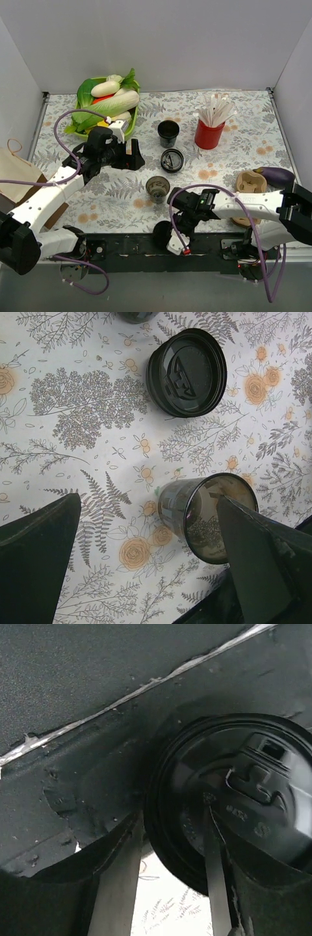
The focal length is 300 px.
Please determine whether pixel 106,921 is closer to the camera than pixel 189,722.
yes

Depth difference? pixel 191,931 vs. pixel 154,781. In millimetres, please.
39

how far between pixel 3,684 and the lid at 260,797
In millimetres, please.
127

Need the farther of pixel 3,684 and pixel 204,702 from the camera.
pixel 204,702

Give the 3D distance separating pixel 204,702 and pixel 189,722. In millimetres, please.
13

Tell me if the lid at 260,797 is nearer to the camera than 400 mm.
yes

